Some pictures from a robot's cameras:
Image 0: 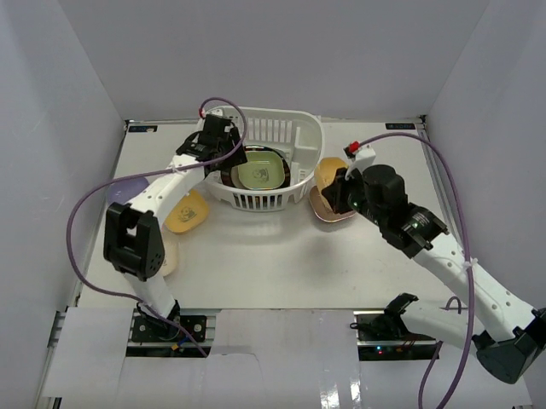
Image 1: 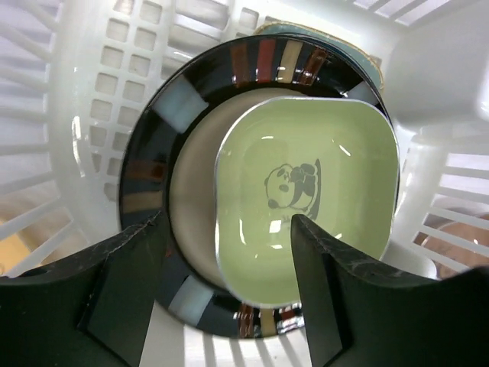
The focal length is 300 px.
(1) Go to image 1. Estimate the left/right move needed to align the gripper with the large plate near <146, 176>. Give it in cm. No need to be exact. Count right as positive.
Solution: -5
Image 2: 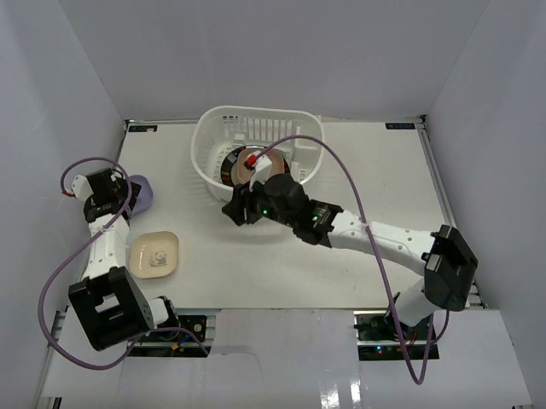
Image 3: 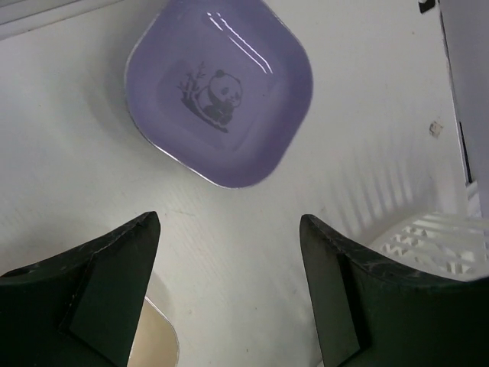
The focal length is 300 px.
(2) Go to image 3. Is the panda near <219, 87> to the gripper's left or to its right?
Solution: left
